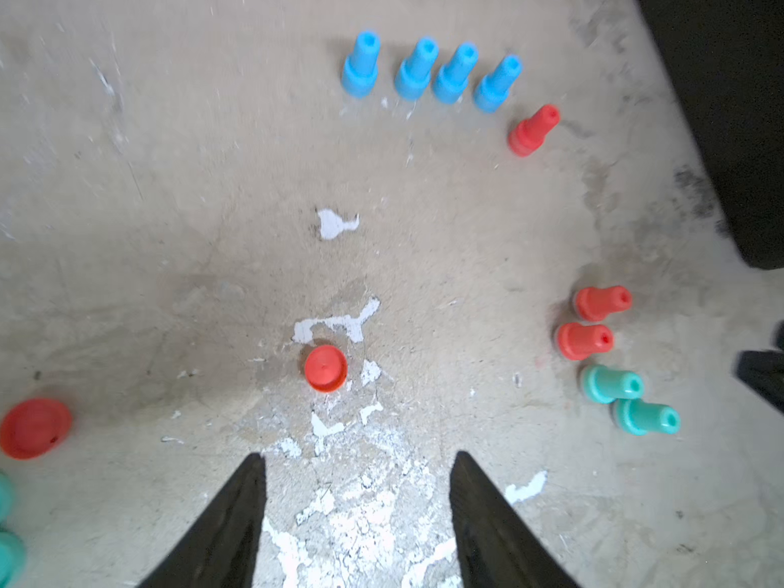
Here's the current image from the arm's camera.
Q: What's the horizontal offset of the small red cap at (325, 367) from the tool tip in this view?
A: Left 2.2 cm
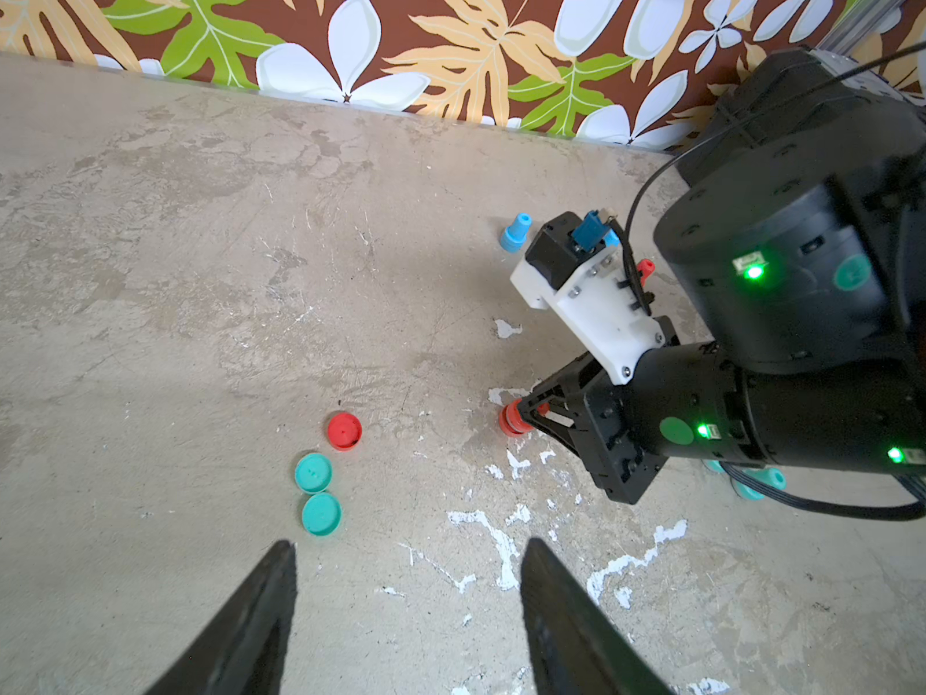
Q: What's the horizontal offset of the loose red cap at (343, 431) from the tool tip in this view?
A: Left 5.3 cm
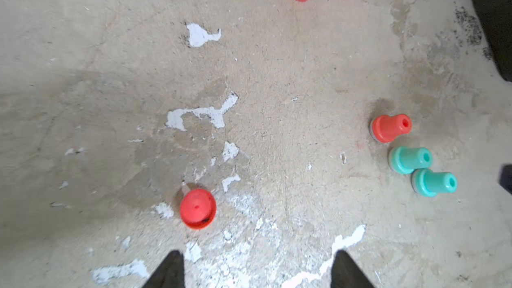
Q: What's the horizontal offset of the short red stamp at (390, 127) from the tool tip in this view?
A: Right 12.3 cm
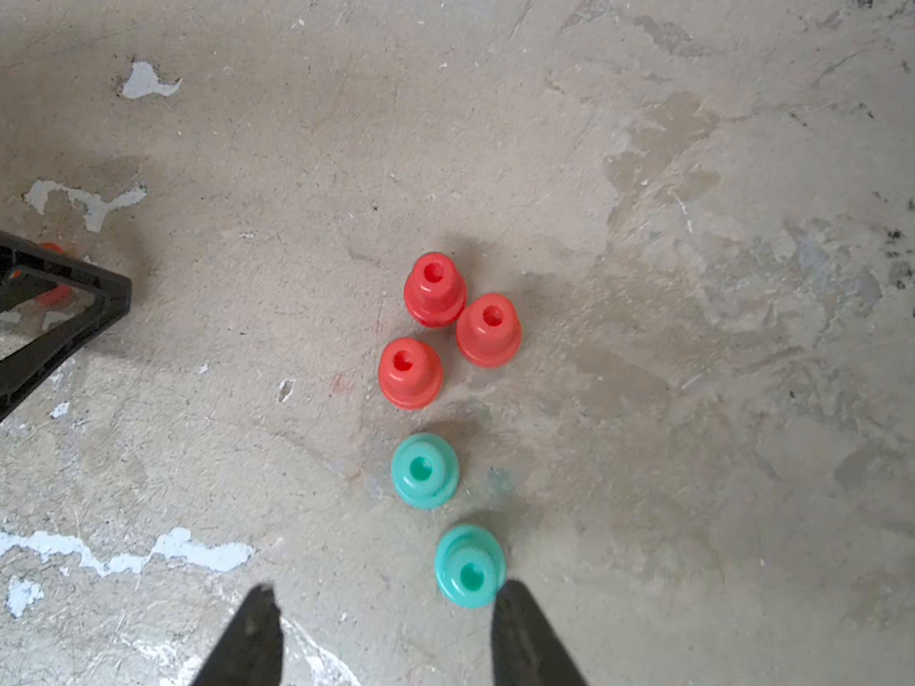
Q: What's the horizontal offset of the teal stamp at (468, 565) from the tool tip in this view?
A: Right 2.8 cm
